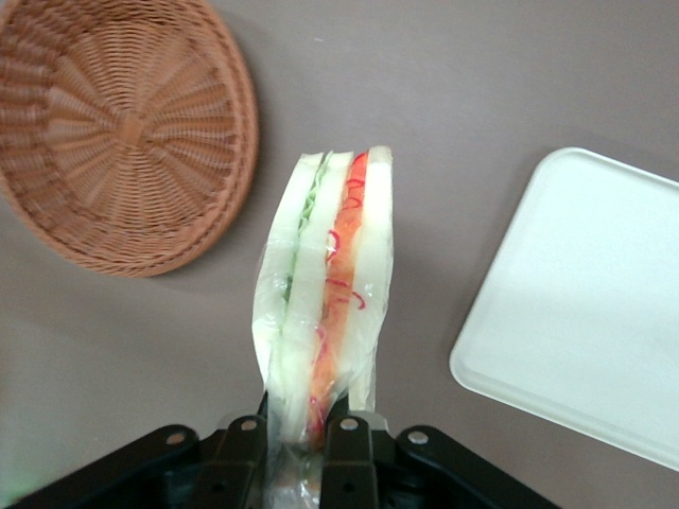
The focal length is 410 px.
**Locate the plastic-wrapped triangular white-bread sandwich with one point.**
323,318

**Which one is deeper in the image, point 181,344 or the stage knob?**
No stage knob in this image

